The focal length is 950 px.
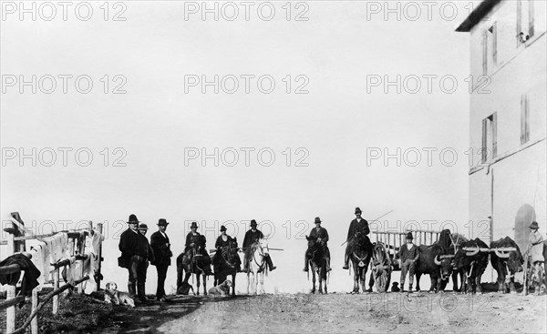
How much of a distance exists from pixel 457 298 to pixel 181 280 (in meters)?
7.48

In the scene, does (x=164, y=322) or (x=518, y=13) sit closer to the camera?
(x=164, y=322)

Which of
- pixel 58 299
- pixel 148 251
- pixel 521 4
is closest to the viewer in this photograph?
pixel 58 299

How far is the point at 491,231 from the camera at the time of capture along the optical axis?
3020 centimetres

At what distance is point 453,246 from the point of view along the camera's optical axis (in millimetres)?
24156

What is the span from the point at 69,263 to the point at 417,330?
21.3ft

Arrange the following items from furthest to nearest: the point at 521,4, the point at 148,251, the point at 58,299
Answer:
the point at 521,4
the point at 148,251
the point at 58,299

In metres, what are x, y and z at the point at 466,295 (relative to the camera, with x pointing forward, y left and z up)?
(21.95, -4.46, -2.97)

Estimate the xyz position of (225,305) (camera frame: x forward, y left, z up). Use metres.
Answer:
(20.59, 1.04, -3.01)

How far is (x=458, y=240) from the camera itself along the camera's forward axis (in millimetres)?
24250

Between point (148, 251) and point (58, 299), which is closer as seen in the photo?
point (58, 299)

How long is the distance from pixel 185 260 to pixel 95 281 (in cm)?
504

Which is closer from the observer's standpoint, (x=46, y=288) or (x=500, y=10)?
(x=46, y=288)

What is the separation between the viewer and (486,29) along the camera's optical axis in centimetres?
3130

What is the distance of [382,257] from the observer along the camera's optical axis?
25.5 meters

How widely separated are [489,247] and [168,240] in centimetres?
800

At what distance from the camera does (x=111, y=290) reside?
19.8 meters

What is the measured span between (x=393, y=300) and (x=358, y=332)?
388cm

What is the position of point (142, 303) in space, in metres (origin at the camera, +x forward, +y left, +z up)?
(20.58, 2.84, -2.97)

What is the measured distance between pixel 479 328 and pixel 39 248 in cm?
830

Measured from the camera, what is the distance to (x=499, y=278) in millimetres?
22953

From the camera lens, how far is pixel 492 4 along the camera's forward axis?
30.2m

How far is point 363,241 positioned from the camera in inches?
964
